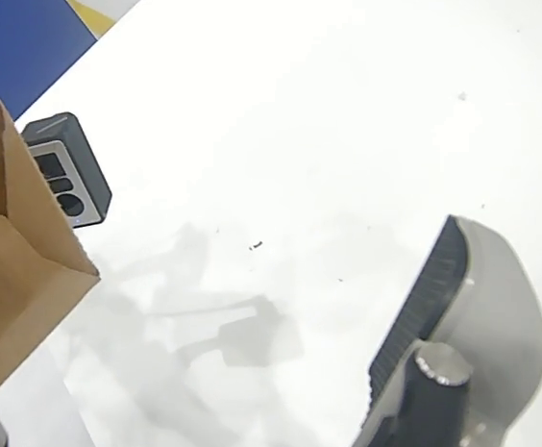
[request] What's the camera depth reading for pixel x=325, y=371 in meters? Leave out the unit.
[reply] 0.337
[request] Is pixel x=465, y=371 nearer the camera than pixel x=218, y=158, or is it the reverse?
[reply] pixel x=465, y=371
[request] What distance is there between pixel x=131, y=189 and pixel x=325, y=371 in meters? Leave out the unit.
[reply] 0.274
